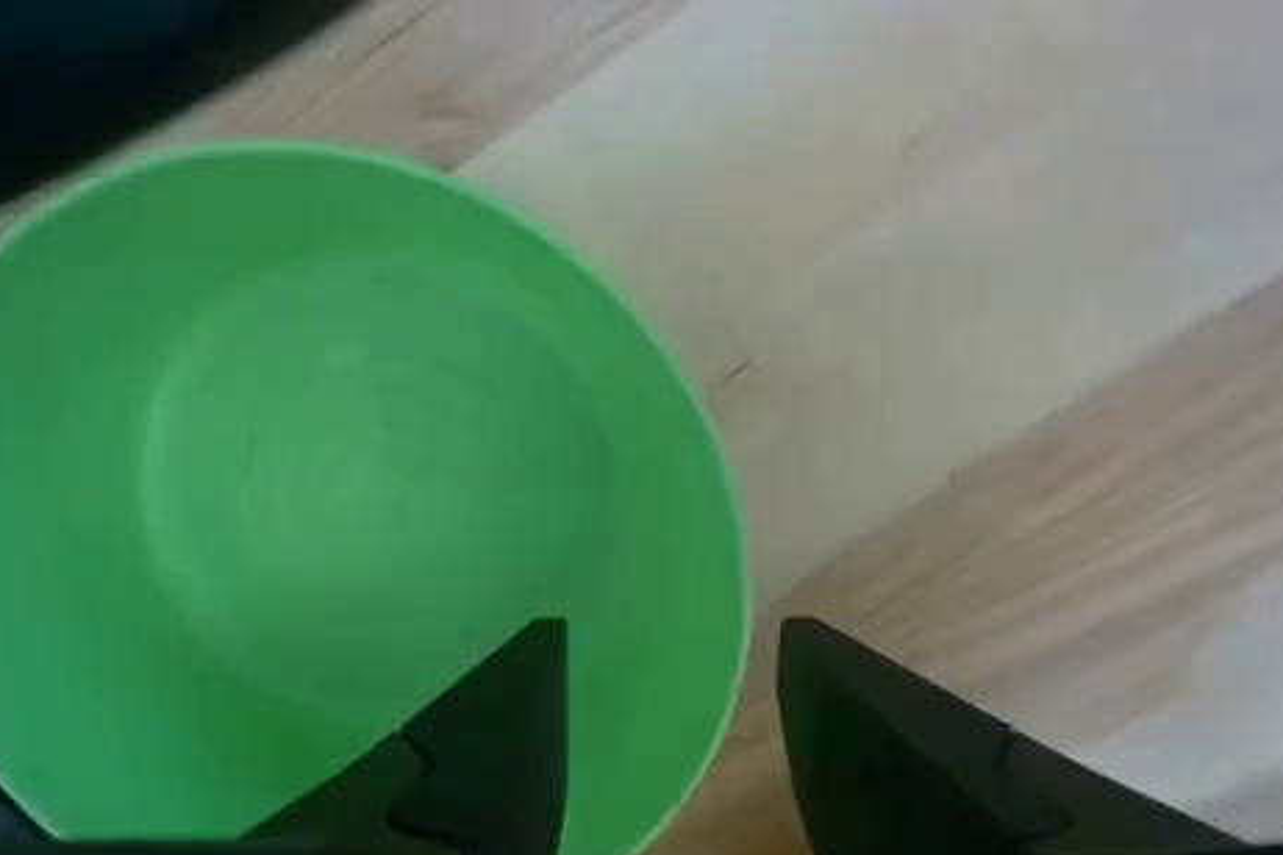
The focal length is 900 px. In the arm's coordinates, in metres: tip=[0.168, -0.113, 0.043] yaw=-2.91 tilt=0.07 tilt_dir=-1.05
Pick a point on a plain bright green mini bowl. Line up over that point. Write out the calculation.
Plain bright green mini bowl: at (304, 501)
Going straight down, the gripper lands at: (665, 554)
Error right in the image ≈ -0.065 m
Error up in the image ≈ 0.005 m
Image right, in the arm's axes = (cos(yaw), sin(yaw)) = (cos(-2.91), sin(-2.91)) = (-0.973, -0.230)
Image up, in the arm's axes = (-sin(yaw), cos(yaw)) = (0.230, -0.973)
Move = error right × image right + error up × image up = -0.065 × (-0.973, -0.230) + 0.005 × (0.230, -0.973) = (0.064, 0.010) m
Target = tip + move = (0.168, -0.113) + (0.064, 0.010) = (0.232, -0.103) m
Length of the move = √(0.064² + 0.010²) = 0.065 m
Lined up already (within 0.02 m)? 0.065 ≥ 0.02, so no
